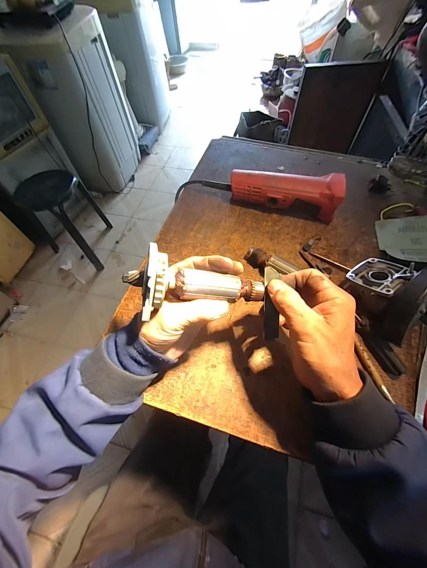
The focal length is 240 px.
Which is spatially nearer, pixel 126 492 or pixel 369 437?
pixel 369 437

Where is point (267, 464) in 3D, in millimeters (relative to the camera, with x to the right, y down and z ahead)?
(120, 401, 524)

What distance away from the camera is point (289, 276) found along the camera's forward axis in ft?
0.848

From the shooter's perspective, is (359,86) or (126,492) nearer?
(126,492)

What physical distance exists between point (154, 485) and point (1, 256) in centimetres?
133.1

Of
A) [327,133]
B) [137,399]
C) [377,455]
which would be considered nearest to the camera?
[377,455]

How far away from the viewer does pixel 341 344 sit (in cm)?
21.5

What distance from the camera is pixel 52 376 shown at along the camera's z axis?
0.860 feet

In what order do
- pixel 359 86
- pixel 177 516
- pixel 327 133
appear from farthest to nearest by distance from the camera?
pixel 327 133
pixel 359 86
pixel 177 516

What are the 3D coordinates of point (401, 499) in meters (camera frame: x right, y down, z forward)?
(0.149, 0.172, 0.188)

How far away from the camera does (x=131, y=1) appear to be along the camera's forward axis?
154.8cm

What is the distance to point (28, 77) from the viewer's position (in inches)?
44.93

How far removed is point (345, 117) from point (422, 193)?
1.063 meters

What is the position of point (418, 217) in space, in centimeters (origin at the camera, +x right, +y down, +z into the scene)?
(37.3, -12.0, 43.1)

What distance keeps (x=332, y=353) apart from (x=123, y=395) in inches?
8.43

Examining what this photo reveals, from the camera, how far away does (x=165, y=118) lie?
2.229 metres

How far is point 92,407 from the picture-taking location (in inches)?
9.23

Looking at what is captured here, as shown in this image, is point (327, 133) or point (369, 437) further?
point (327, 133)

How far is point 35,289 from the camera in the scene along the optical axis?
4.177 feet

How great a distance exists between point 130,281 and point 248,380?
0.200m

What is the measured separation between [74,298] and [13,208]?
525mm

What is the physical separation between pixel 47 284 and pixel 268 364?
4.557 feet

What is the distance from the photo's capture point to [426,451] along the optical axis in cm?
19.7
